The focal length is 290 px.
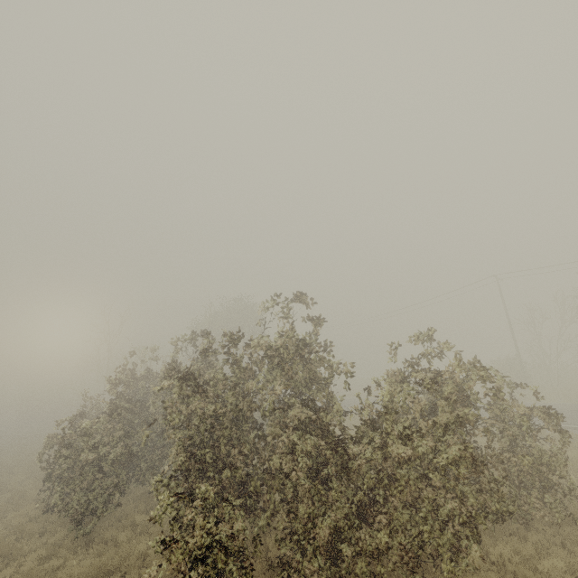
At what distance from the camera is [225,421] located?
321 inches

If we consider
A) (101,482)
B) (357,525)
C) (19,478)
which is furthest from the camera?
(19,478)

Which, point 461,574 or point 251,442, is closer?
point 461,574

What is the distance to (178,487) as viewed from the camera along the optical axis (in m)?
7.29

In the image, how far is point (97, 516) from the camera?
1026 centimetres

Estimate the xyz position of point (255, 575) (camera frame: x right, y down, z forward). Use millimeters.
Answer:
(-872, 7383, 7441)

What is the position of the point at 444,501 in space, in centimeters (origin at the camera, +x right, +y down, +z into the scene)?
(354, 484, 657)

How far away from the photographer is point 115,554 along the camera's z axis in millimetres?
9133

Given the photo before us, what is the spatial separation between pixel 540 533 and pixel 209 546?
31.2 feet

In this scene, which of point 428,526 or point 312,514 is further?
point 312,514

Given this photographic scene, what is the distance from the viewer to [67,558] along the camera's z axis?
9.32 metres

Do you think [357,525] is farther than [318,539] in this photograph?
Yes

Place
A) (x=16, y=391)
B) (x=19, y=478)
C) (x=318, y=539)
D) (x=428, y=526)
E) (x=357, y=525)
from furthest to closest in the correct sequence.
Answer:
(x=16, y=391)
(x=19, y=478)
(x=357, y=525)
(x=318, y=539)
(x=428, y=526)

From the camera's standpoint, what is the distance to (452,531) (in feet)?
19.7

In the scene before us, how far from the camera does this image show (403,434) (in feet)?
21.4

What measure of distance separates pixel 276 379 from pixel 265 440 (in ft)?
6.01

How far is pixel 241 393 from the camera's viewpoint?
9.14 metres

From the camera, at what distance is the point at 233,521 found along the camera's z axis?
19.0ft

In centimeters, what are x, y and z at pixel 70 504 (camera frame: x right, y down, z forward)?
(-794, 784, 1052)

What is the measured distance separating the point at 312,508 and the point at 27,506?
14.8 m
